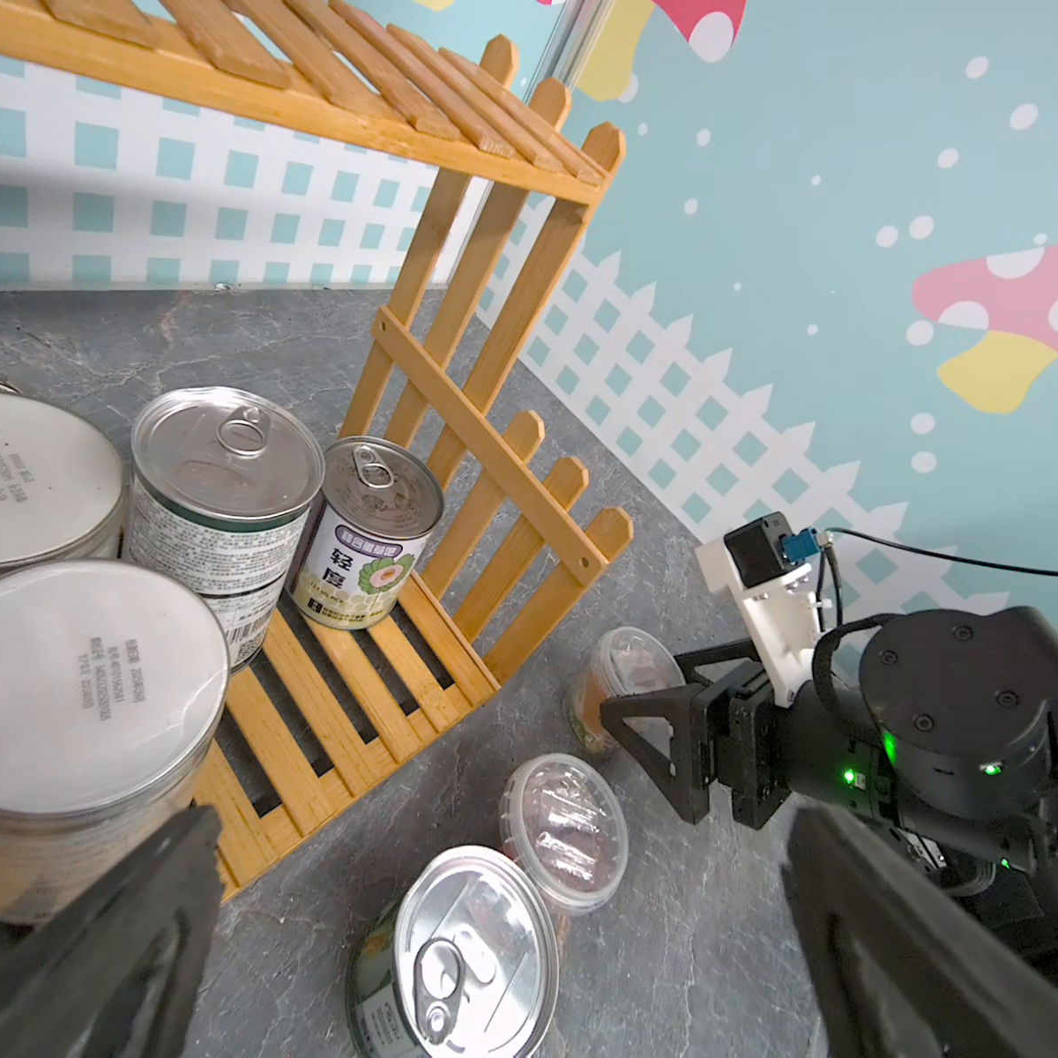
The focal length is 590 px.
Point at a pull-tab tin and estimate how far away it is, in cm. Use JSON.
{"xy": [466, 952], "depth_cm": 24.3}
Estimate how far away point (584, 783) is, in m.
0.331
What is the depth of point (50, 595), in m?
0.194
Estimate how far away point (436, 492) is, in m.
0.359
